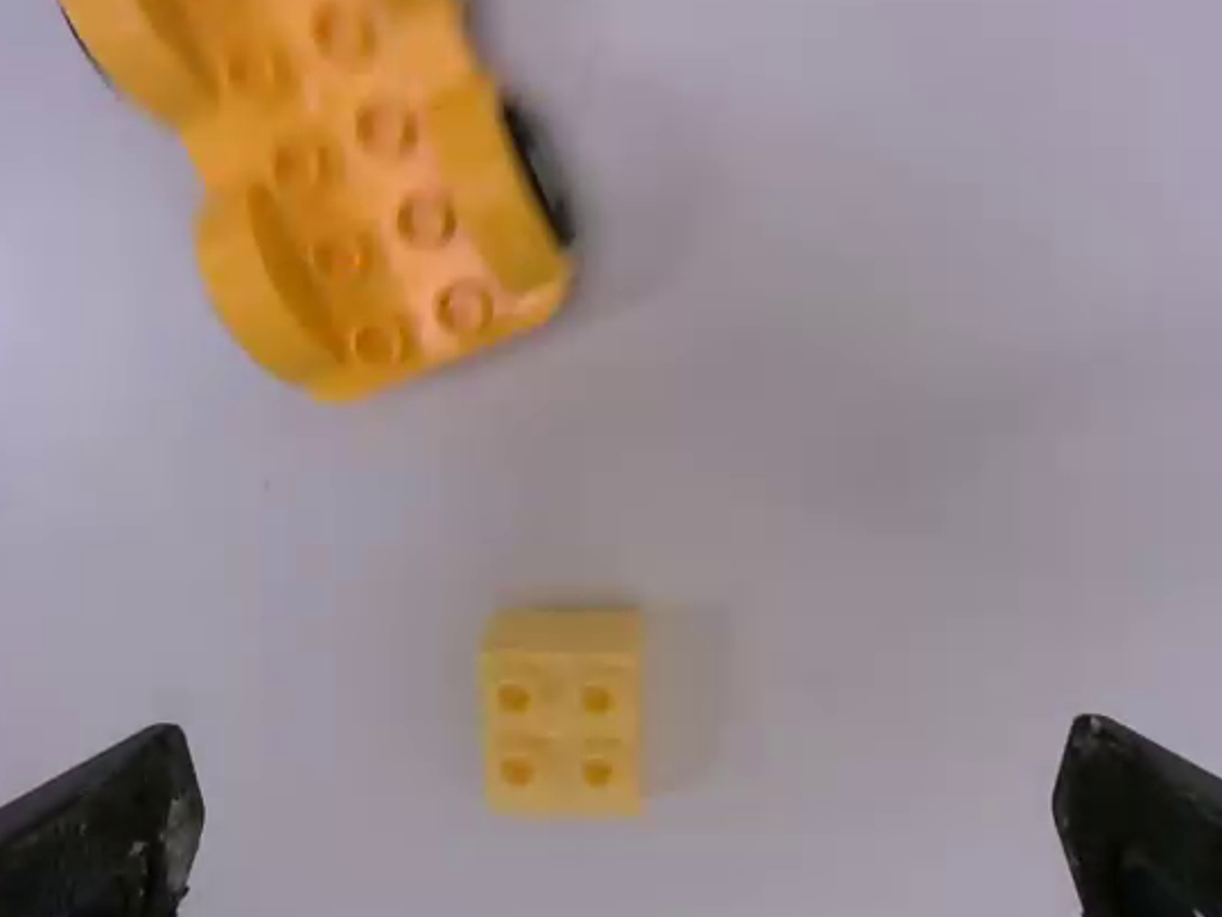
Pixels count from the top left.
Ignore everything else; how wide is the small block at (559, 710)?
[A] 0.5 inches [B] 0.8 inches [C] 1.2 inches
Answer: C
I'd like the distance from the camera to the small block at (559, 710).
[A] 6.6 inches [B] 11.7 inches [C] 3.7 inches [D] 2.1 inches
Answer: A
